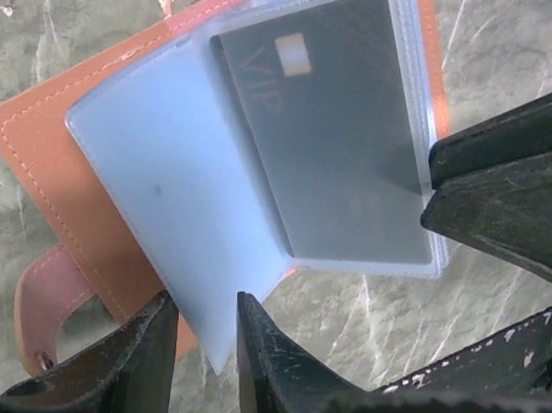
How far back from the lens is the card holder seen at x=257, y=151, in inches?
6.2 in
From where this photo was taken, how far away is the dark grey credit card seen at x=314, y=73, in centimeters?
12.7 cm
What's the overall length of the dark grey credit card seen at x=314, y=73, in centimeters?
7.7 cm
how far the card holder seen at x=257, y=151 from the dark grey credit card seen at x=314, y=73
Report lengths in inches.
1.4 in
